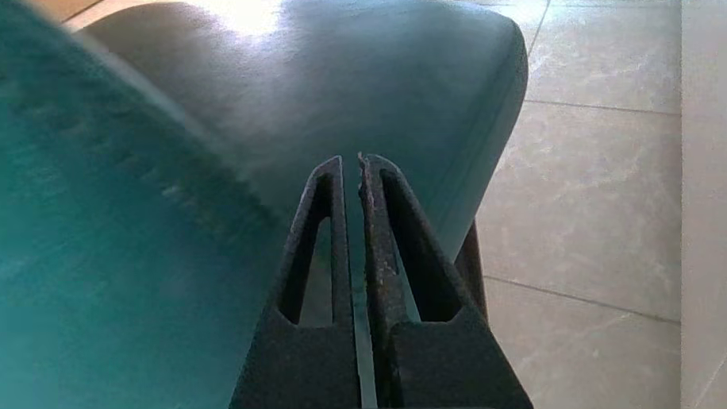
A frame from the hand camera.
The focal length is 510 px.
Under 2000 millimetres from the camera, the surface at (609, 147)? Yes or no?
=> Yes.
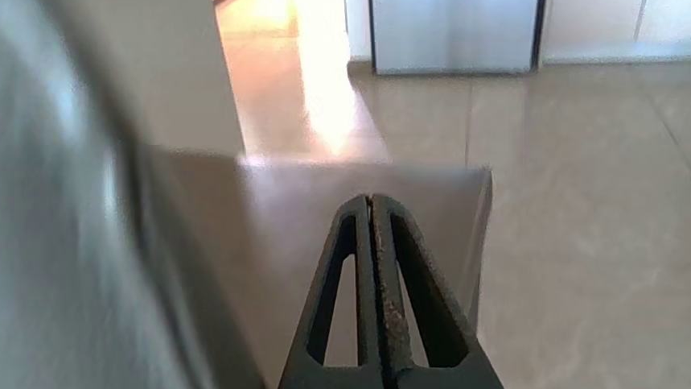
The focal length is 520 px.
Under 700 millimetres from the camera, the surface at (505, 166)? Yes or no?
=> No.
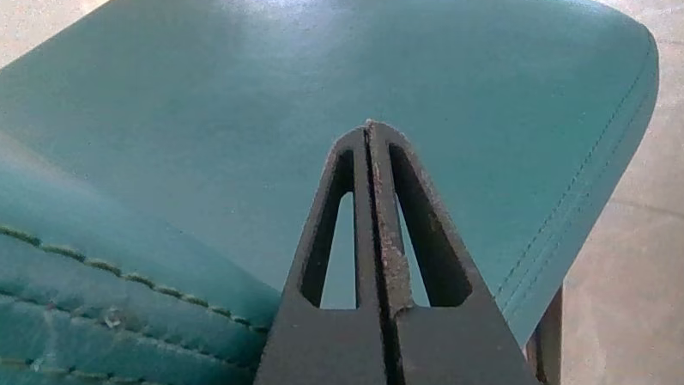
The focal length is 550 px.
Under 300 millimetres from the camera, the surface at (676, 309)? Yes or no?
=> No.
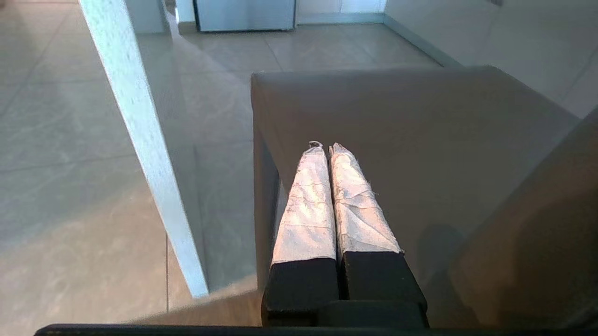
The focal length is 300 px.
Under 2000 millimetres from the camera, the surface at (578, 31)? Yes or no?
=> Yes.
